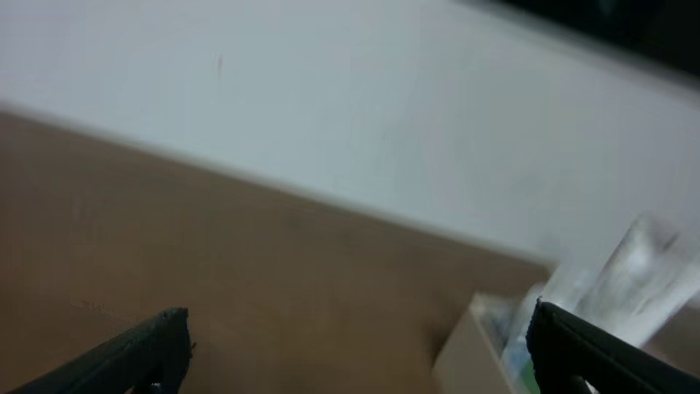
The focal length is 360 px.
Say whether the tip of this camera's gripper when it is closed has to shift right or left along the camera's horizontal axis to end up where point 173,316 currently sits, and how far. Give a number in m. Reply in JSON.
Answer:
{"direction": "left", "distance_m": 0.044}

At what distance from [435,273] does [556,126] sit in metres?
0.317

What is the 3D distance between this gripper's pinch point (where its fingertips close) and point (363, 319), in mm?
323

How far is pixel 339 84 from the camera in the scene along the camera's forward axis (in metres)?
0.562

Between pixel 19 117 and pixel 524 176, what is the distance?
0.849 meters

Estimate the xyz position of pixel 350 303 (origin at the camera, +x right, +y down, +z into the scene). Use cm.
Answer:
(-0.2, 12.4, 41.7)

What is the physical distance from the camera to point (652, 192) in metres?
0.633

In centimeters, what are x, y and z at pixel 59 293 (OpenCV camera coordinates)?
(-25.7, 8.4, 30.8)

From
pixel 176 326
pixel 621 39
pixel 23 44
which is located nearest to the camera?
pixel 176 326

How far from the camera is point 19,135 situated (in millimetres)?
522

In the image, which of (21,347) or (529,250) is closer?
(21,347)

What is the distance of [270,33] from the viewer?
0.533 m

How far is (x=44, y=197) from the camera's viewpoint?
41.6cm

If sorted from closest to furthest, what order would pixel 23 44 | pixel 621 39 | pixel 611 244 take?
pixel 621 39 → pixel 23 44 → pixel 611 244

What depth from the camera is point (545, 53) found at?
538 mm

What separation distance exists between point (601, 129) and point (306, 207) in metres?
0.508

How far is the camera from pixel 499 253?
0.678 meters

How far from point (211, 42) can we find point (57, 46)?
0.244 meters

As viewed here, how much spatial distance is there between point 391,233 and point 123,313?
0.406 meters

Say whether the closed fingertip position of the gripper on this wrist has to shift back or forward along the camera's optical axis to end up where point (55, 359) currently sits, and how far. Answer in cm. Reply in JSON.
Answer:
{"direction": "forward", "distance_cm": 16.4}

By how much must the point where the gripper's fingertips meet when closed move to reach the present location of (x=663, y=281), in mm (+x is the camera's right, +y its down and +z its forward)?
(242, 32, 177)

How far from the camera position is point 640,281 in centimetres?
28.5

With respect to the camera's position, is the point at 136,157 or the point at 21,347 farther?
the point at 136,157

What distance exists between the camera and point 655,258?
0.282 meters

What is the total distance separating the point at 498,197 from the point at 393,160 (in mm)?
205

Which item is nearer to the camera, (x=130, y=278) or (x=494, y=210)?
(x=130, y=278)

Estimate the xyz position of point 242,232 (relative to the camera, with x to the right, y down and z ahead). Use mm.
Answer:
(-148, 47, 478)
